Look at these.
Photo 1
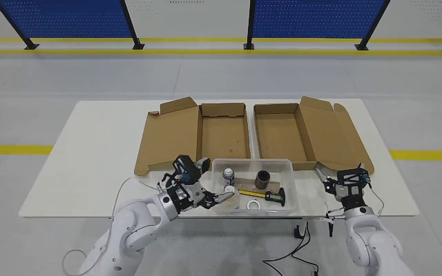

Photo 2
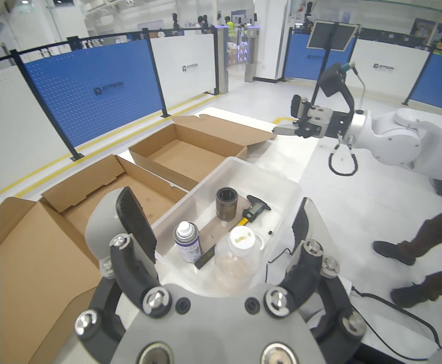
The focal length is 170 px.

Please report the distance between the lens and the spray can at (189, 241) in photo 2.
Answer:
27 centimeters.
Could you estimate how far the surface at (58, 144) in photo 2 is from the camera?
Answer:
181 centimeters.
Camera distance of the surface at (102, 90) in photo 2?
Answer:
193 centimeters.
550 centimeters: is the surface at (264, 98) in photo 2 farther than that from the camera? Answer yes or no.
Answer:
No.
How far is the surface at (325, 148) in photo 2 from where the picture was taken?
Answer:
197 centimeters.
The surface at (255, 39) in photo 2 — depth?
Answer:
371 centimeters.
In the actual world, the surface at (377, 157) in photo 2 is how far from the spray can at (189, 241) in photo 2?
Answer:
41 centimeters.
